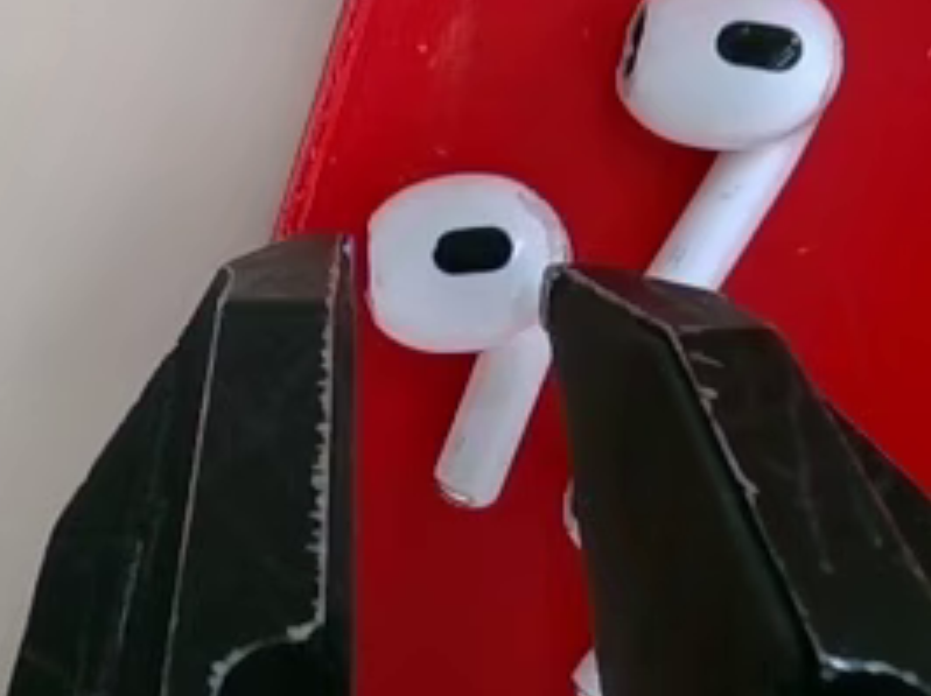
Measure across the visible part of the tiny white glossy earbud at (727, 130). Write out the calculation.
Actual size ≈ 1.7 cm
Endpoints: (620, 77), (792, 163)
Apparent size = sqrt((792 - 620)^2 + (163 - 77)^2) = 192 px
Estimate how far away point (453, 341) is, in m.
0.117
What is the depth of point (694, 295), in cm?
9.0
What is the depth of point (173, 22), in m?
0.121
